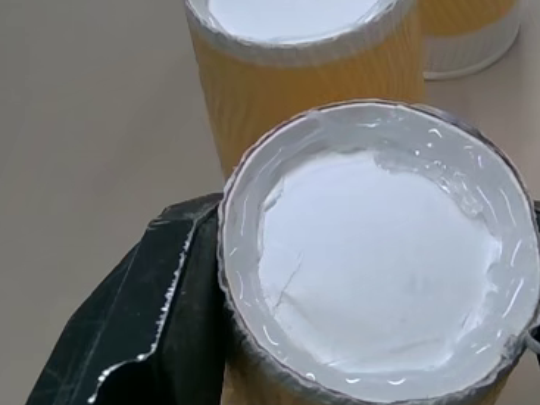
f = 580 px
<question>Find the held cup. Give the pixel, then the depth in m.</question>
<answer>column 383, row 262, 0.084 m</answer>
